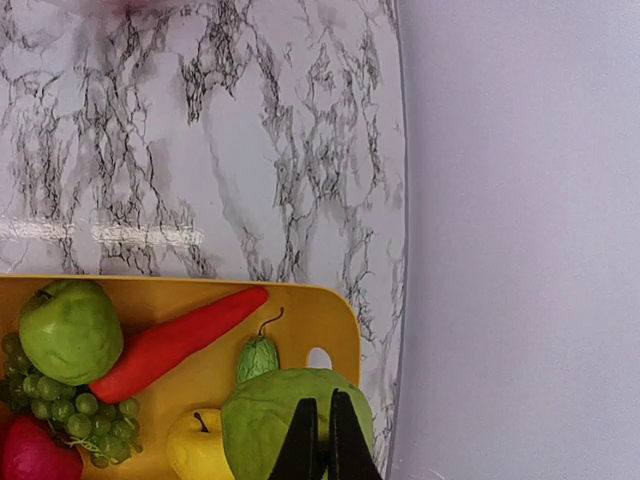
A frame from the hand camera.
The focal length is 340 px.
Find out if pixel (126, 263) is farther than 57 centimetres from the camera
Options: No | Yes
No

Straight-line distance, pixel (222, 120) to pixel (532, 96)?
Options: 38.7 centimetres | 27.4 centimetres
38.7 centimetres

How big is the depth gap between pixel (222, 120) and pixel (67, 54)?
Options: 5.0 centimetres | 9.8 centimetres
9.8 centimetres

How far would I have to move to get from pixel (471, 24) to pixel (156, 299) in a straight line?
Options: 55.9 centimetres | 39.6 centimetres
55.9 centimetres

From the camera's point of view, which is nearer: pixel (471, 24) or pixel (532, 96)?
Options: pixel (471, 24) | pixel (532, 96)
pixel (532, 96)

